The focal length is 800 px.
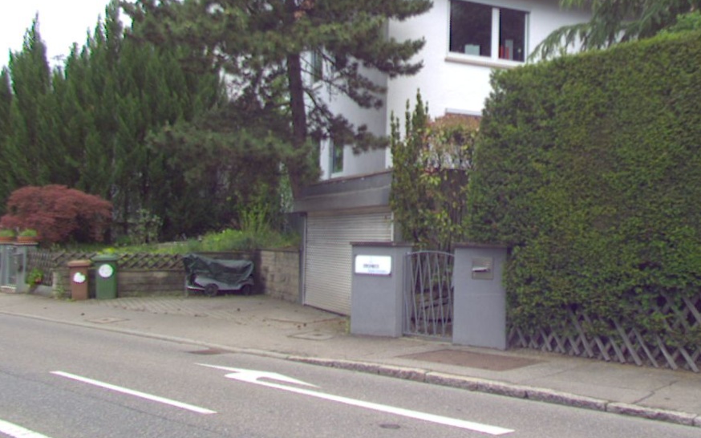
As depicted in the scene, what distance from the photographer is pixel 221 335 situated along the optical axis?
13.0 m

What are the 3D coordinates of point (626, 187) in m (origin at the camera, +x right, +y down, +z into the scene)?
(3.07, -0.34, 8.64)

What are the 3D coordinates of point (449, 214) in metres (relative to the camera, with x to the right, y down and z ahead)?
(1.58, -0.07, 12.59)

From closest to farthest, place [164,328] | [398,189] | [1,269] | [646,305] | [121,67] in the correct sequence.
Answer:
[646,305], [398,189], [164,328], [1,269], [121,67]

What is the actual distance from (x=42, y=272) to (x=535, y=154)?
48.8ft

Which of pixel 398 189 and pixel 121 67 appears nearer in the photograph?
pixel 398 189

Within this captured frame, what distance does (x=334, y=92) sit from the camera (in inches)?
857

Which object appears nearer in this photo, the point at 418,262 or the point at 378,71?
the point at 418,262

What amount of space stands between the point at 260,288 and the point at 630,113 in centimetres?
1368

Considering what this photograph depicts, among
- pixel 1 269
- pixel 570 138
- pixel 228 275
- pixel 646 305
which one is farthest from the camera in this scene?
pixel 1 269

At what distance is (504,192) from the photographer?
9.90m

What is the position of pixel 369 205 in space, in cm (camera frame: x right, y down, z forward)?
(35, -21, 1338)

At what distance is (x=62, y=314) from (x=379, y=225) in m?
7.64

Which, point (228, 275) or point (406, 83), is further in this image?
point (228, 275)

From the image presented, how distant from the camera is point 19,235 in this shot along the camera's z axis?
23.9 m

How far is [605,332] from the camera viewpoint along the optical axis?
29.6ft

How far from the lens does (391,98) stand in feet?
60.6

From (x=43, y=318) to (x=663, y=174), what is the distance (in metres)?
12.7

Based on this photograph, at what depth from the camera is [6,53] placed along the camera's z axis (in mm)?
25600

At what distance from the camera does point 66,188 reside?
25.6m

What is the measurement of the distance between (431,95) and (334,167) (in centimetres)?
444

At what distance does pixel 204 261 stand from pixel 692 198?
14099mm

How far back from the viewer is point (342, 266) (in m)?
15.3
